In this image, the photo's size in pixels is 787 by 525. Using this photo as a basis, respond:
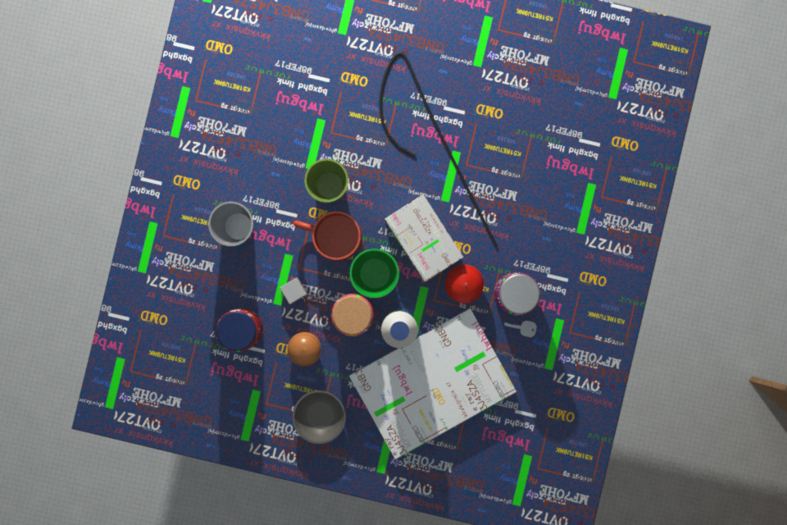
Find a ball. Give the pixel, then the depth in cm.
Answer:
[304,349], 214.3 cm

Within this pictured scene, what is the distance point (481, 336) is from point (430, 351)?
0.088 metres

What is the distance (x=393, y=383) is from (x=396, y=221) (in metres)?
0.271

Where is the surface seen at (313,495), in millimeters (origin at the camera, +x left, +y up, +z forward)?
(193, -561, 3143)

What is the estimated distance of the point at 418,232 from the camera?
2133 millimetres

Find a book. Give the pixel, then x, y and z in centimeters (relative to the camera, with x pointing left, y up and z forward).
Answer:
[433, 384], at (-6.6, -20.3, 217.1)

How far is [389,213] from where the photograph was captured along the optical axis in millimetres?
2203

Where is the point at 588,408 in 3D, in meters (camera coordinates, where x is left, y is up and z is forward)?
(-0.329, -0.247, 2.199)

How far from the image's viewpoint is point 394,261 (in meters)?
2.122

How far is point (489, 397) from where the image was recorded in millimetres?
2171

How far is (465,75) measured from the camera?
7.241 feet

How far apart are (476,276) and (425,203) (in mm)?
147

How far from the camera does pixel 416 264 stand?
213.2 centimetres

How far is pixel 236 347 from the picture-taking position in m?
2.097

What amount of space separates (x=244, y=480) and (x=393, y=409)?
1.075 m

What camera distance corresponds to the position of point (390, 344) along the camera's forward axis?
2080 mm
